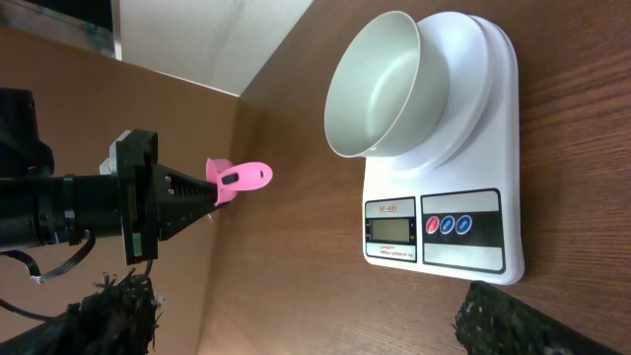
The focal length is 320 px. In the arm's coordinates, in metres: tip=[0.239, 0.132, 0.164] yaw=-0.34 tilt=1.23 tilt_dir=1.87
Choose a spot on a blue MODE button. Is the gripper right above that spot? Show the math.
Blue MODE button: pixel (465, 222)
Going straight down, the gripper lands at: (587, 308)
Gap right in the picture ≈ -0.049 m
Gap up in the picture ≈ 0.058 m
Picture right, in the arm's axes = (cos(yaw), sin(yaw)) = (cos(-0.34), sin(-0.34)) = (0.943, -0.333)
Picture up, in the arm's axes = (-sin(yaw), cos(yaw)) = (0.333, 0.943)
Move = gap right * picture right + gap up * picture up = -0.049 * (0.943, -0.333) + 0.058 * (0.333, 0.943) = (-0.027, 0.071) m
New position = tip + move = (0.239, 0.132) + (-0.027, 0.071) = (0.212, 0.203) m
Distance to move = sqrt((-0.027)^2 + 0.071^2) = 0.076 m
Lined up (within 0.02 m)? 0.076 >= 0.02, so no
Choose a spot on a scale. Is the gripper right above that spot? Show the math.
Scale: pixel (441, 190)
Going straight down, the gripper lands at: (587, 308)
Gap right in the picture ≈ -0.063 m
Gap up in the picture ≈ 0.087 m
Picture right, in the arm's axes = (cos(yaw), sin(yaw)) = (cos(-0.34), sin(-0.34)) = (0.943, -0.333)
Picture up, in the arm's axes = (-sin(yaw), cos(yaw)) = (0.333, 0.943)
Move = gap right * picture right + gap up * picture up = -0.063 * (0.943, -0.333) + 0.087 * (0.333, 0.943) = (-0.030, 0.103) m
New position = tip + move = (0.239, 0.132) + (-0.030, 0.103) = (0.209, 0.235) m
Distance to move = sqrt((-0.030)^2 + 0.103^2) = 0.107 m
Lined up (within 0.02 m)? 0.107 >= 0.02, so no
